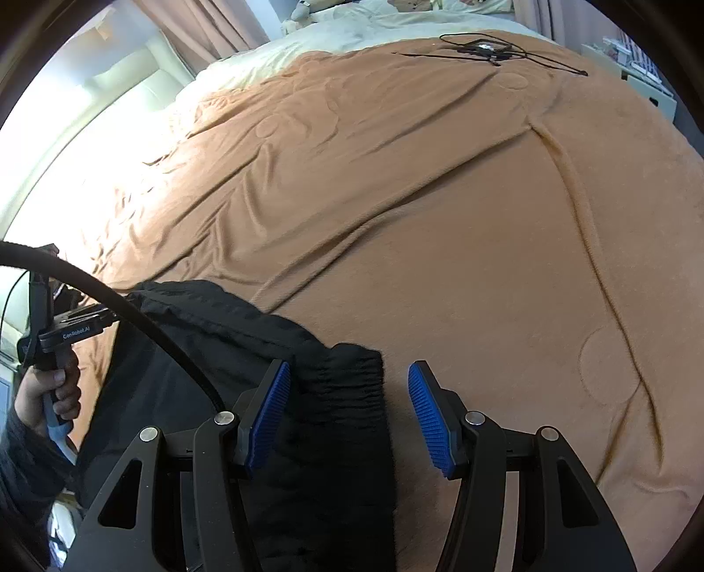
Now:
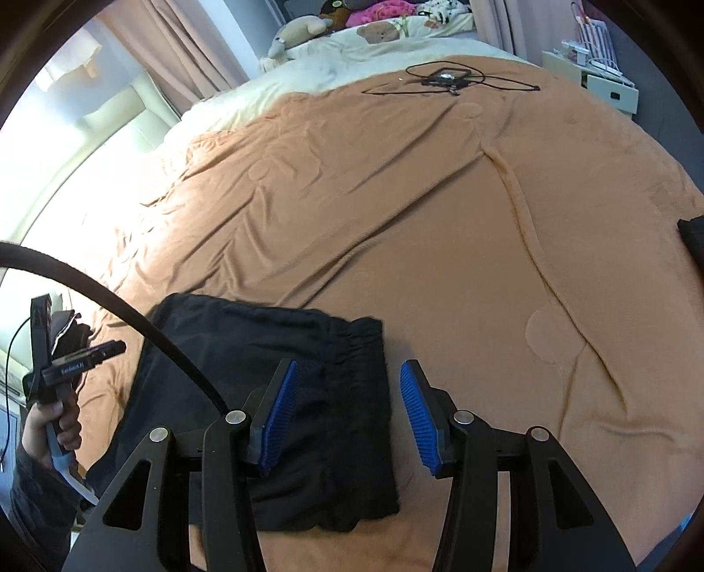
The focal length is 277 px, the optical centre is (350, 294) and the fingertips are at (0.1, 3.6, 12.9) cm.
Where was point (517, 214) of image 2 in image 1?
[574, 205]
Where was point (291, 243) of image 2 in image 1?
[293, 208]
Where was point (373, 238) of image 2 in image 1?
[397, 209]
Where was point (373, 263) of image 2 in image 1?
[395, 242]
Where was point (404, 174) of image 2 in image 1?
[437, 138]
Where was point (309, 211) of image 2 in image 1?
[319, 172]
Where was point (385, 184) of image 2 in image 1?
[415, 146]
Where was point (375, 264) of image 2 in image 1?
[397, 242]
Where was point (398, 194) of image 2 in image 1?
[429, 161]
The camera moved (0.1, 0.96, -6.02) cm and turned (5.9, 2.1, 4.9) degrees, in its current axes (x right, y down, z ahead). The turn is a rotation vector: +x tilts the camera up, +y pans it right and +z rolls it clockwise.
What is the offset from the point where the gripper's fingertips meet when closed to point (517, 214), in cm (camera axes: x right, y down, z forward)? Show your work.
Same point in image 1: (574, 205)
Lens distortion: too large to triangulate
Estimated depth: about 23.5 cm
Right of the camera: about 16.8 cm
Down from the camera: about -8.0 cm
From the fingertips = (right, down, depth) - fingertips = (16.8, -8.0, 23.5) - (0.1, 3.6, 12.9) = (16.7, -11.6, 10.6) cm
Between the fingers? no
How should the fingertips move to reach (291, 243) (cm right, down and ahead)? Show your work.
Same point in image 1: (293, 208)
Lens distortion: small
With the camera's turn undone = (293, 208) rotated by (-5.9, -2.1, -4.9) degrees = (278, 243)
Shift in x = 278 - 291 = -13 px
Pixels from centre = 278 - 350 = -72 px
Depth = (focal length * move right - pixels from centre * move ahead) / shift = (277 * 0.1 - (-72) * (-6.02)) / (-13) = (27.7 - 433.44) / (-13) = -405.74 / (-13) = 31.2 cm
Right of the camera: about -6.8 cm
Down from the camera: about -5.9 cm
From the fingertips = (right, down, depth) - fingertips = (-6.8, -5.9, 31.2) - (0.1, 3.6, 12.9) = (-6.9, -9.5, 18.3) cm
Between the fingers? no
